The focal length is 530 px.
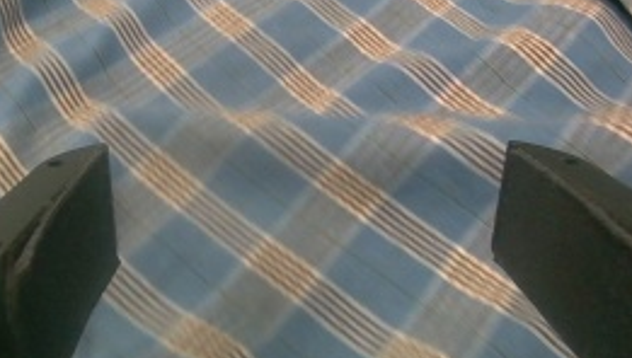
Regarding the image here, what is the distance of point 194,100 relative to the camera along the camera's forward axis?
0.610 ft

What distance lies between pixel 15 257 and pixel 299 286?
0.101 metres

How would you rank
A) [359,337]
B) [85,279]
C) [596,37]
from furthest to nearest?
[596,37] → [359,337] → [85,279]

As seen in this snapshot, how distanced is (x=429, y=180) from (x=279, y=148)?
0.165 ft

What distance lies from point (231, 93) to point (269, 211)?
0.050 m

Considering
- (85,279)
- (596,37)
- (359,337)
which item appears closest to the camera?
(85,279)

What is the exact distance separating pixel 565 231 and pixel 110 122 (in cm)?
14.7

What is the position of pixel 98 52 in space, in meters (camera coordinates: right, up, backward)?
(-0.084, 0.049, -0.191)

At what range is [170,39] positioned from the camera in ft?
0.649

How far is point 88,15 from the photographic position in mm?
200

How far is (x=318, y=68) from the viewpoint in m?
0.198

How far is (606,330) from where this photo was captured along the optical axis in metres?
0.079

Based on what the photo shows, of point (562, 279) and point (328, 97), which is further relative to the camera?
point (328, 97)

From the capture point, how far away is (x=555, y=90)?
203 mm

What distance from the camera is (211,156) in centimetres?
17.5

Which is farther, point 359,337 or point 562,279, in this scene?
point 359,337

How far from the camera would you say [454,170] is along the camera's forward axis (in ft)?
0.588

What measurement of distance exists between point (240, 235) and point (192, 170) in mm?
29

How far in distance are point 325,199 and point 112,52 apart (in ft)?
0.329

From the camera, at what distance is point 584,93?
205 mm

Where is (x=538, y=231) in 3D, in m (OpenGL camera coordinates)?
(0.036, -0.008, -0.092)

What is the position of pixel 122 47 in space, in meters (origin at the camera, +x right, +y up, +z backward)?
(-0.075, 0.051, -0.193)

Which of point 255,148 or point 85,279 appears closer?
point 85,279
